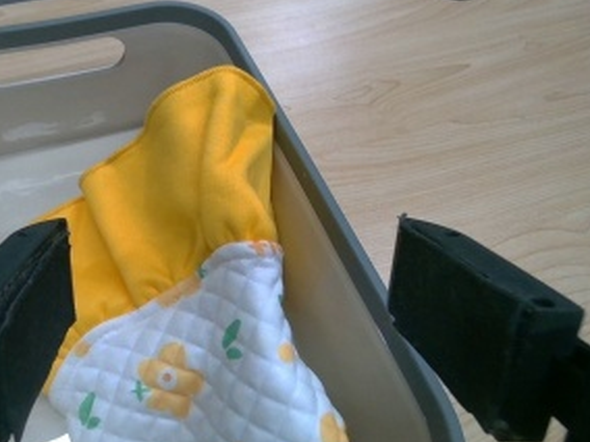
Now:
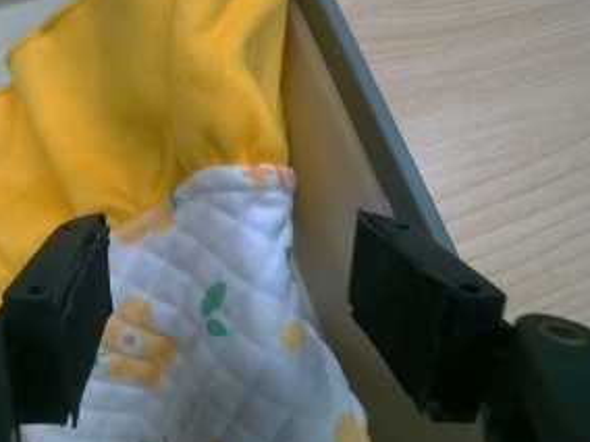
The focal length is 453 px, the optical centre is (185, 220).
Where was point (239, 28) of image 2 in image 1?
[243, 160]
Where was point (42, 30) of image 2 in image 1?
[107, 162]
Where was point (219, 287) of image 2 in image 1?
[235, 324]
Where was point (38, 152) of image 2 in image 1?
[97, 244]
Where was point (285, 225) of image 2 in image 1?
[278, 280]
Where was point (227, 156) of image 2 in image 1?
[238, 236]
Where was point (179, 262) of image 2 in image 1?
[205, 314]
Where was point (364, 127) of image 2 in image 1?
[327, 221]
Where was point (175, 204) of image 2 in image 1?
[201, 274]
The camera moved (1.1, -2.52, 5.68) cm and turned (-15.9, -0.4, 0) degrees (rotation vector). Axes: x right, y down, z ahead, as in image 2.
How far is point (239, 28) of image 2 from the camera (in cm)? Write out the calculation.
Match in image 1: (243, 160)
Lens distortion: small
Corrected for the turn = (243, 160) rotated by (15.9, 0.4, 0) degrees = (251, 23)
Parallax in x = 251 - 239 = 12 px
Pixels from centre = 251 - 185 = 66 px
Depth = (focal length * move right - pixels from centre * move ahead) / parallax = (453 * 1.1 - 66 * 5.68) / 12 = (498.3 - 374.88) / 12 = 123.42 / 12 = 10.3 cm
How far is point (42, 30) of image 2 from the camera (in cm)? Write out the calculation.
Match in image 1: (107, 162)
Lens distortion: small
Corrected for the turn = (107, 162) rotated by (15.9, 0.4, 0) degrees = (104, 26)
Parallax in x = 104 - 42 = 62 px
Pixels from centre = 104 - 185 = -81 px
Depth = (focal length * move right - pixels from centre * move ahead) / parallax = (453 * 1.1 - (-81) * 5.68) / 62 = (498.3 - (-460.08)) / 62 = 958.38 / 62 = 15.5 cm
